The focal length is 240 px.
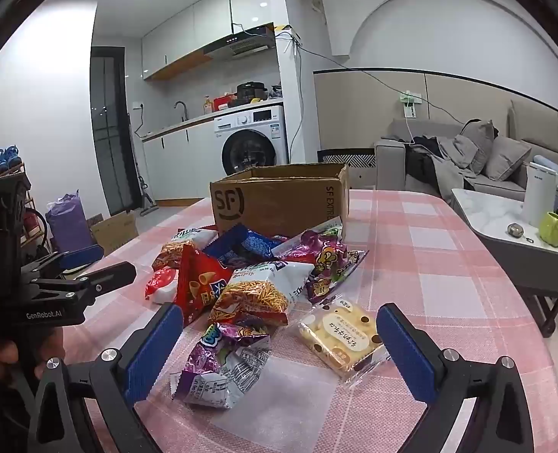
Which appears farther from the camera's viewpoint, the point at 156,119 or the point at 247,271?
the point at 156,119

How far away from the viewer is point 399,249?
13.85 inches

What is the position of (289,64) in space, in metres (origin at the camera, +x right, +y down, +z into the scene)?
(0.088, -1.420, 1.692)

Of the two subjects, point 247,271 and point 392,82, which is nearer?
point 247,271

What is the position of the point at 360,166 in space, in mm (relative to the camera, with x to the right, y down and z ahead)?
(891, -668, 2432)

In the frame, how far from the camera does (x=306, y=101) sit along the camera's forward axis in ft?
6.574

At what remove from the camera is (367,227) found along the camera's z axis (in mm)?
439

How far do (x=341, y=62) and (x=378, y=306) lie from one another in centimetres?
278.6

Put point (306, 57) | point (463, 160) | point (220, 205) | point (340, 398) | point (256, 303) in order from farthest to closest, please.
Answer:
point (306, 57) > point (463, 160) > point (220, 205) > point (256, 303) > point (340, 398)

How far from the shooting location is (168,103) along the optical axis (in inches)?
121.27

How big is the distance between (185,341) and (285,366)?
11.3cm

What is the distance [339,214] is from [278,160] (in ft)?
5.995

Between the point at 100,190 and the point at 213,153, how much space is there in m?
1.264

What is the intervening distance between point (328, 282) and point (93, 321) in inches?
13.44

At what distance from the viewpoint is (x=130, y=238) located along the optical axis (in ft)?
5.153

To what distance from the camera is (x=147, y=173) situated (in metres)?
3.028

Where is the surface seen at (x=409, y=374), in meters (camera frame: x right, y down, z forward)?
(0.051, 0.056, 0.067)

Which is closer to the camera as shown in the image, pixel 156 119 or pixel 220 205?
pixel 220 205

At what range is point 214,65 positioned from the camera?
8.460 ft

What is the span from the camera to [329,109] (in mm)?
2402

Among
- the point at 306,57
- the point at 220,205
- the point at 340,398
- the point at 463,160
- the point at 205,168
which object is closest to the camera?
the point at 340,398

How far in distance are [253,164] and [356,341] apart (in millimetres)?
2225

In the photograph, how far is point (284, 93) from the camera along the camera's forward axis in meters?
1.819
